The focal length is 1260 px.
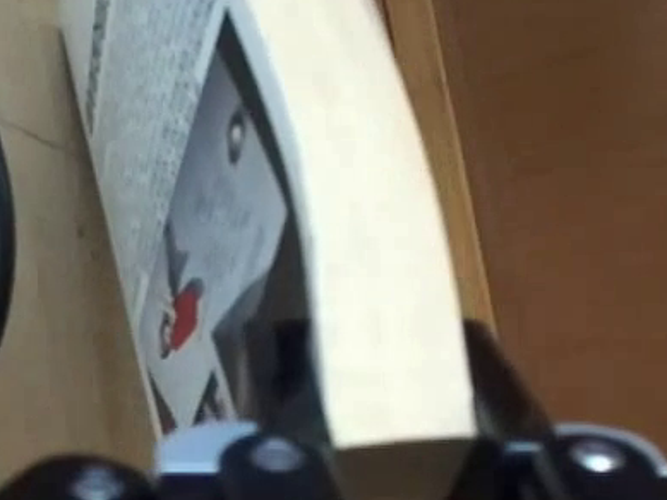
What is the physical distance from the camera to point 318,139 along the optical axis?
0.545 ft

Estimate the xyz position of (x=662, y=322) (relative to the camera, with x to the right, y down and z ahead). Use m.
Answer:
(0.122, 0.028, 0.504)

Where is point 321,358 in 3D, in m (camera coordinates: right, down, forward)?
(-0.002, 0.013, 0.151)

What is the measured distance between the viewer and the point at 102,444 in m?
0.290

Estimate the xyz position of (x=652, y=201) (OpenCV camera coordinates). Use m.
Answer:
(0.119, -0.018, 0.507)

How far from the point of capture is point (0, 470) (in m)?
0.256

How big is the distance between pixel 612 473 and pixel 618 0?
0.410 meters

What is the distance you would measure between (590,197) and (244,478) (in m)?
0.407

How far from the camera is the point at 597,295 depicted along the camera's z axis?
512 millimetres

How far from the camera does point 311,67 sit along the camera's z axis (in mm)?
172

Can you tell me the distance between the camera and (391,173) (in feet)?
0.546

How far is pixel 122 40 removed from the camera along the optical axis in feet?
0.778

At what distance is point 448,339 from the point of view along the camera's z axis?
15.6cm

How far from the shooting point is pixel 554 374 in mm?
513
